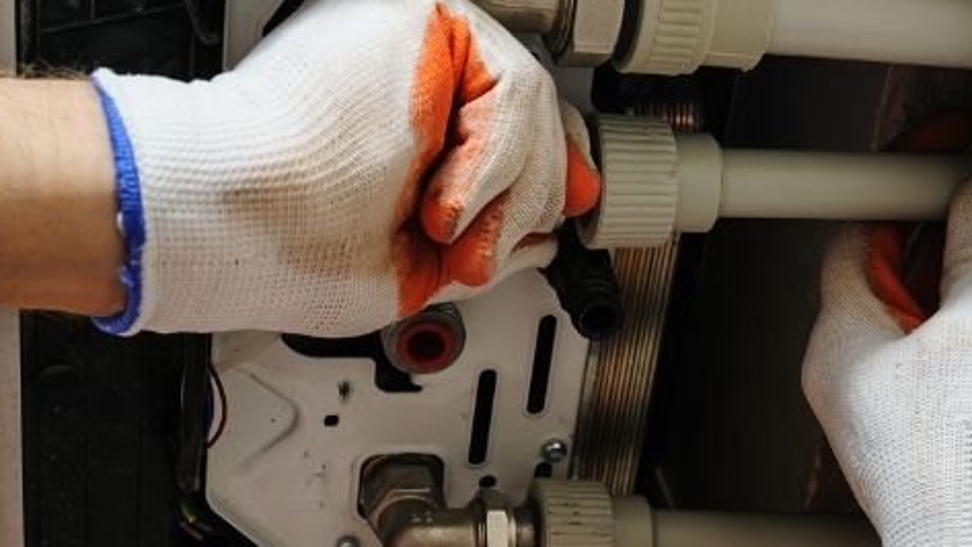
Can you estimate how wide the orange palm glove at pixel x=344, y=167 actually is, in cm? No need to be exact. Use a full sentence.
The width of the orange palm glove at pixel x=344, y=167 is 11 cm.
Judging from the image, how far is the orange palm glove at pixel x=344, y=167 from the white metal plate at pixel x=354, y=424, in cm? No need to be exact. Use a full sentence.
The estimated distance from the white metal plate at pixel x=354, y=424 to the orange palm glove at pixel x=344, y=167 is 18 cm.
What's your best estimate of how long the blue glove cuff at pixel x=126, y=212 is, in cm? No need to be exact. Use a full sentence.
A ruler laid along the blue glove cuff at pixel x=126, y=212 would read about 8 cm.
